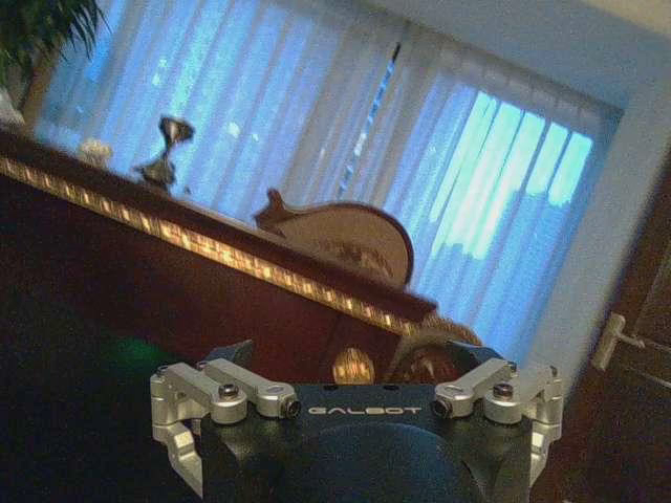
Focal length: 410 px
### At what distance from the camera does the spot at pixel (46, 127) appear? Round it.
2.7 meters

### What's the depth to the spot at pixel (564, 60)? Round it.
2.3 meters

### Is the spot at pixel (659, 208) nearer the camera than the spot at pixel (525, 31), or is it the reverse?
the spot at pixel (659, 208)

